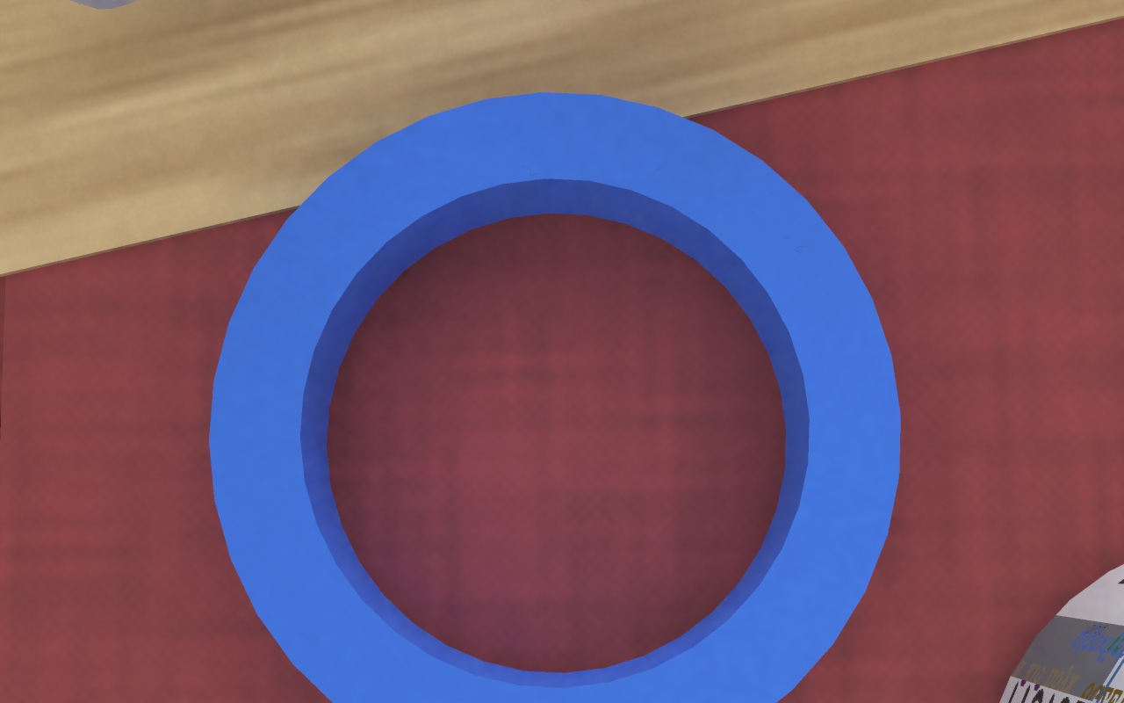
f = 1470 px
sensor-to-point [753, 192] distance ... 22.3 cm
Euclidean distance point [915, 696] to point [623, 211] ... 9.2 cm
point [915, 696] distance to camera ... 23.9 cm
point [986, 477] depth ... 24.3 cm
